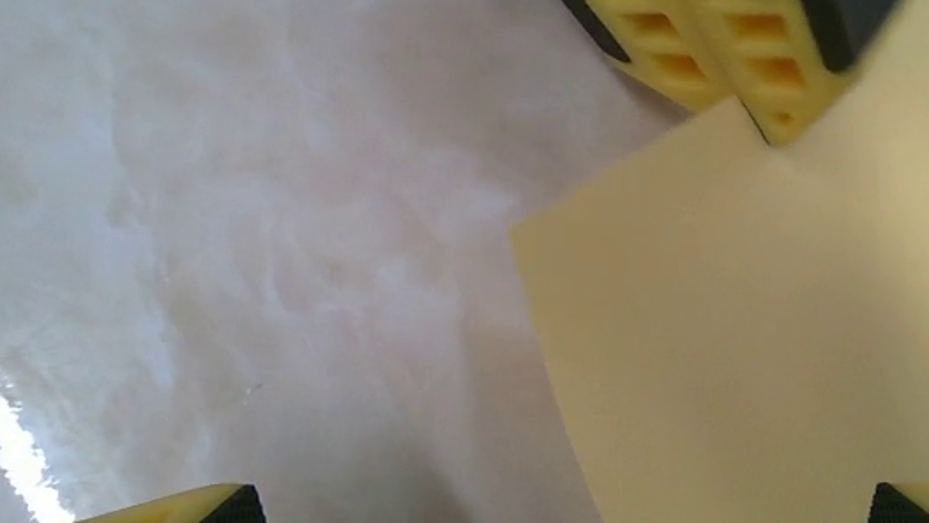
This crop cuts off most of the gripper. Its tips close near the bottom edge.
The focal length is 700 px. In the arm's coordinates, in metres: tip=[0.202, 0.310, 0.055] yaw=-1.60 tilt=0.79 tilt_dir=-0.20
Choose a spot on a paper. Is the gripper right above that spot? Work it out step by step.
Paper: at (829, 338)
Spot straight below the gripper: (528, 510)
Gap right in the image ≈ 0.068 m
Gap up in the image ≈ 0.037 m
Image right, in the arm's axes = (cos(yaw), sin(yaw)) = (cos(-1.60), sin(-1.60)) = (-0.029, -1.000)
Image up, in the arm's axes = (-sin(yaw), cos(yaw)) = (1.000, -0.029)
Move = gap right * image right + gap up * image up = 0.068 * (-0.029, -1.000) + 0.037 * (1.000, -0.029) = (0.035, -0.069) m
New position = tip + move = (0.202, 0.310) + (0.035, -0.069) = (0.237, 0.241) m
Length of the move = sqrt(0.035^2 + (-0.069)^2) = 0.077 m
Lined up (within 0.02 m)? 0.077 >= 0.02, so no
